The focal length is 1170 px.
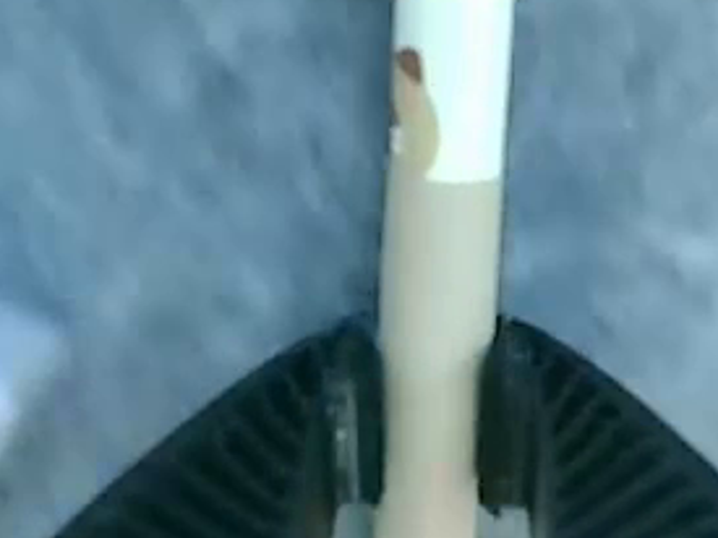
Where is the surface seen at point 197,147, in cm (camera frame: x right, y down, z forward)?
(-1.7, -1.3, 12.4)

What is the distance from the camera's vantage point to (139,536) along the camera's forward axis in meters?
0.098

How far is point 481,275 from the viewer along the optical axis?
4.51 inches

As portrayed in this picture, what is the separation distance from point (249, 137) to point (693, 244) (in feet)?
0.156

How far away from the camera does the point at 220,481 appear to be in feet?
0.339

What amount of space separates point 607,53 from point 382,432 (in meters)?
0.044

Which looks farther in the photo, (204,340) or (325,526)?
(204,340)

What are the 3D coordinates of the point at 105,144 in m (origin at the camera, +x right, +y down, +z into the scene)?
(-0.026, -0.013, 0.125)

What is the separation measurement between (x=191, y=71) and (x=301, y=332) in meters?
0.030

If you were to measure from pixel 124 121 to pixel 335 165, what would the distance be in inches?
0.87

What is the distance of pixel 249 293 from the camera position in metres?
0.129

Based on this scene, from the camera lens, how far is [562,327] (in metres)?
0.126

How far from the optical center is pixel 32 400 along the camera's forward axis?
13.7 centimetres

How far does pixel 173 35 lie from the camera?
0.392 ft

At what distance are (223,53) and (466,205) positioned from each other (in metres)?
0.030

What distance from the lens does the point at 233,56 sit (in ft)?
0.392

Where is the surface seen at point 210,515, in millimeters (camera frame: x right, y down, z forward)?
(-12, 20, 100)

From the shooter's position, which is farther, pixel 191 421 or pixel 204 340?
pixel 204 340

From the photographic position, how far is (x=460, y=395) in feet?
0.387

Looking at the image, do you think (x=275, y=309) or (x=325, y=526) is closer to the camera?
(x=325, y=526)
